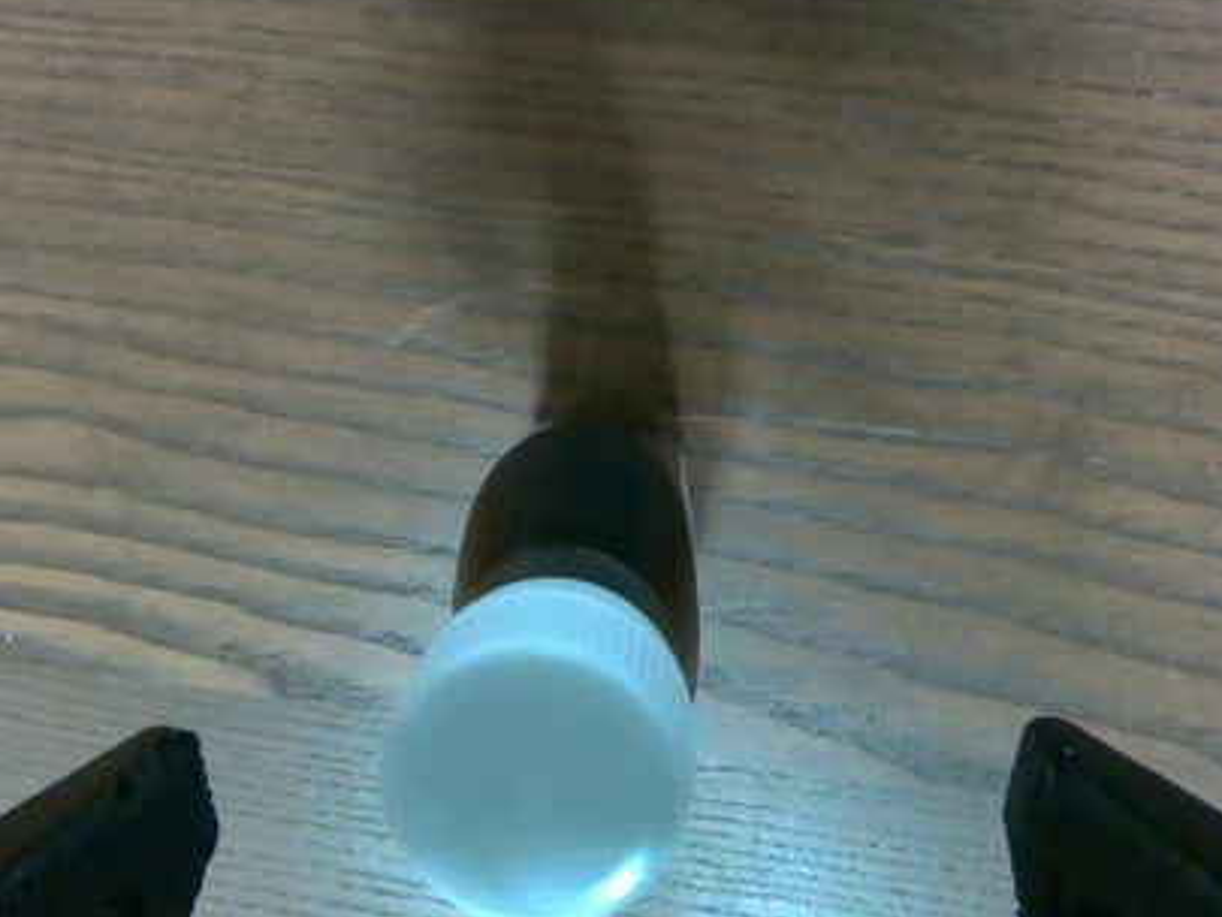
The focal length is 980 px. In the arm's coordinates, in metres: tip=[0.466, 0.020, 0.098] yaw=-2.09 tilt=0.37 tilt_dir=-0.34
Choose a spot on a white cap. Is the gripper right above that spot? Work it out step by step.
White cap: at (538, 743)
Going straight down, the gripper lands at: (574, 773)
Error right in the picture ≈ -0.003 m
Error up in the picture ≈ 0.006 m
Picture right, in the arm's axes = (cos(yaw), sin(yaw)) = (cos(-2.09), sin(-2.09)) = (-0.496, -0.868)
Picture up, in the arm's axes = (-sin(yaw), cos(yaw)) = (0.868, -0.496)
Move = error right * picture right + error up * picture up = -0.003 * (-0.496, -0.868) + 0.006 * (0.868, -0.496) = (0.007, 0.000) m
Goal = tip + move = (0.466, 0.020) + (0.007, 0.000) = (0.473, 0.020) m
Length of the move = sqrt(0.007^2 + 0.000^2) = 0.007 m
Lined up (within 0.02 m)? 0.007 < 0.02, so yes
